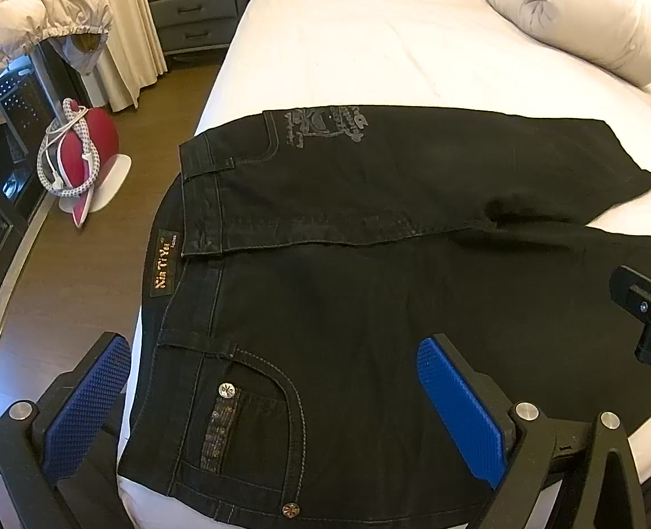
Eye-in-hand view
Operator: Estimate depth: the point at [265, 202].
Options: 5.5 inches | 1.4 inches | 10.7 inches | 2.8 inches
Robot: 10.7 inches
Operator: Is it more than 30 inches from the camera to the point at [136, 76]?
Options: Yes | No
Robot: Yes
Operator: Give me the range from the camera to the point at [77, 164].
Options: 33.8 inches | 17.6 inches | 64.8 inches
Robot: 33.8 inches
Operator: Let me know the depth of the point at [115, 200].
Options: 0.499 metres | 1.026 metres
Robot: 1.026 metres
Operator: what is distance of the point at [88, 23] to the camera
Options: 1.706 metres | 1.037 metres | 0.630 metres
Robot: 0.630 metres
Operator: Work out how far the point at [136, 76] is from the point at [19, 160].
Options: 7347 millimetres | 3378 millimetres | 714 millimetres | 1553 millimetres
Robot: 714 millimetres
